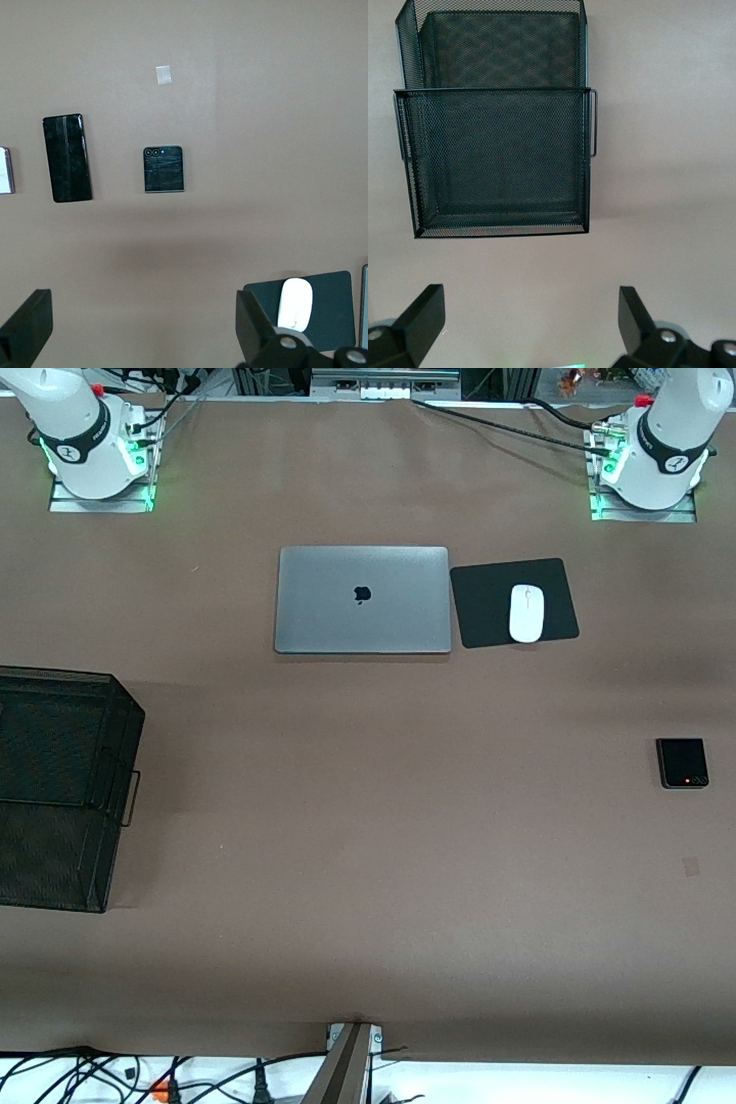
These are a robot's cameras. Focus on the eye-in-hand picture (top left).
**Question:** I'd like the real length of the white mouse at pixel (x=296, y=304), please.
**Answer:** 10.1 cm

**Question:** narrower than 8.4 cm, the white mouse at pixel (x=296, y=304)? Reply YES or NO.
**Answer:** YES

